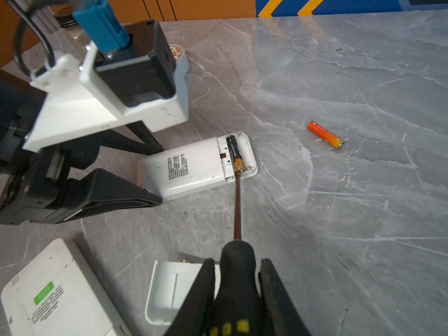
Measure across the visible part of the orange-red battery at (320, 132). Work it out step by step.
Physical size ≈ 4.2 cm
Edges: (308, 124), (341, 145)
Size in the image = √((341 - 308)² + (145 - 124)²) = 39 px
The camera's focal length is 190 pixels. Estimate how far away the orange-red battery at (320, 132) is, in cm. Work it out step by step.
Distance from the camera = focal length · physical size / size in the image = 190 · 4.2 / 39 = 20.5 cm
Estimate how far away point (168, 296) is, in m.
0.15
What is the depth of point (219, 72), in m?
0.33
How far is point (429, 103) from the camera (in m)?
0.23
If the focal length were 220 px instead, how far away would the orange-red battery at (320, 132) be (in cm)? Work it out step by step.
Distance from the camera = focal length · physical size / size in the image = 220 · 4.2 / 39 = 23.7 cm
